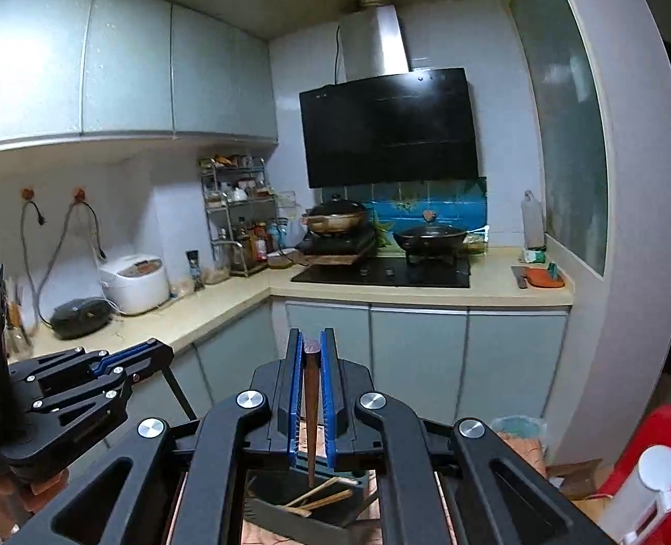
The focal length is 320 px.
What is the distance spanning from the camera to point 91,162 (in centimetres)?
102.8

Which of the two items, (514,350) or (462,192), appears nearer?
(514,350)

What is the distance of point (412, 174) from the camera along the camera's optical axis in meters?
1.38

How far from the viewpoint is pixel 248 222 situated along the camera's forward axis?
1.61 meters

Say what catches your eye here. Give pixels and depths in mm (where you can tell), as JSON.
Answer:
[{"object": "dark chopstick", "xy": [180, 396]}, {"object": "holder", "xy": [314, 524], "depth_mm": 308}]

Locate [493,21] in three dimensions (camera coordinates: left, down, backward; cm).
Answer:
(-82.9, -123.5, -106.0)

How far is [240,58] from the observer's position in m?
1.33

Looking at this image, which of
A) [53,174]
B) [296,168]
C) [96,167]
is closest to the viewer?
[53,174]

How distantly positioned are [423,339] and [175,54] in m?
1.52

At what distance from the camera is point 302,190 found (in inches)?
68.65

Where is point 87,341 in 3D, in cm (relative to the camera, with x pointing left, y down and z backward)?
(86.1, 25.3, -84.1)

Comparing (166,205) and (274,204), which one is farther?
(274,204)

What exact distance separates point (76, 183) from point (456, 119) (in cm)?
173.3

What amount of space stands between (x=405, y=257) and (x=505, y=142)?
0.76 metres

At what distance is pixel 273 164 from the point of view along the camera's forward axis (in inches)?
69.28

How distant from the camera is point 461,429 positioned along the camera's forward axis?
66 mm

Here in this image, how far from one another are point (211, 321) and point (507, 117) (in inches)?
61.16

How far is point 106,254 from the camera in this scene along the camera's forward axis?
1.19 m
